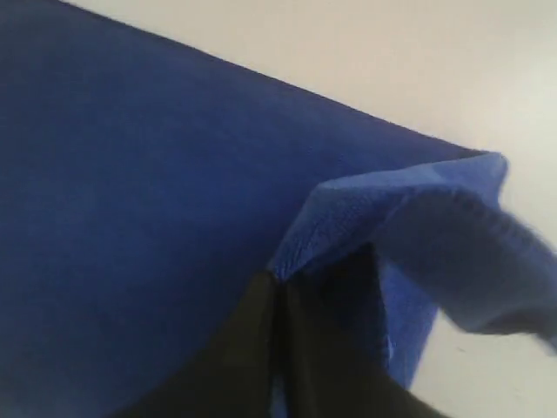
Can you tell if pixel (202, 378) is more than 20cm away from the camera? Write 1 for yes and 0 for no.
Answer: 0
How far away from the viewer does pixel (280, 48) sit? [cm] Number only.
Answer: 31.1
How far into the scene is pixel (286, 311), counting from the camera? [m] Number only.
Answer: 0.096
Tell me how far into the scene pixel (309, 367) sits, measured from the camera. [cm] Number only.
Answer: 7.3
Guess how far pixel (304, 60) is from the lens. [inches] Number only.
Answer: 12.3
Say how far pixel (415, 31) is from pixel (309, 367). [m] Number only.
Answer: 0.303
